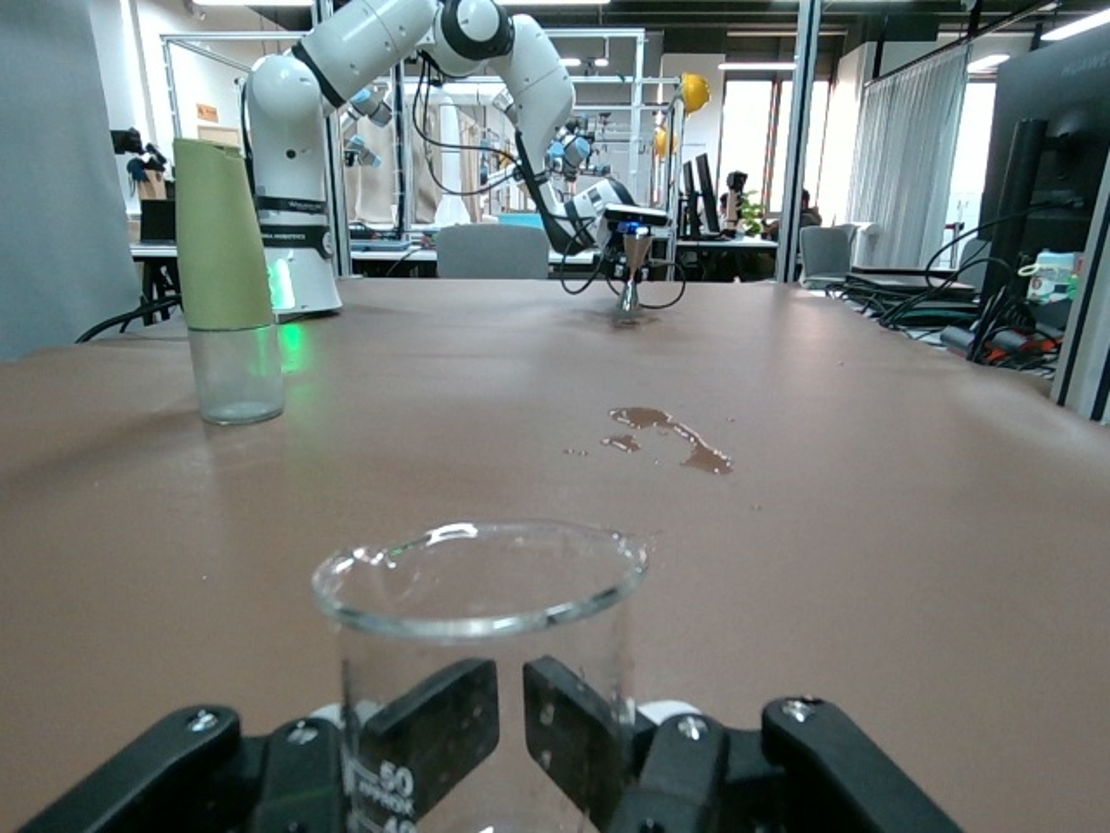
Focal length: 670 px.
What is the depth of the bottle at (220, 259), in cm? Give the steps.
True span ≈ 23.3 cm
Opposite edges: (201, 140), (246, 421)
Apparent span = √((246 - 201)² + (421 - 140)²) = 285 px
Distance from the camera = focal length × true span / apparent span = 670 × 23.3 / 285 = 54.8 cm
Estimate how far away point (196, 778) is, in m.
0.096
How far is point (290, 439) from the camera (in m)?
0.555
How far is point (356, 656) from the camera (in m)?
0.098
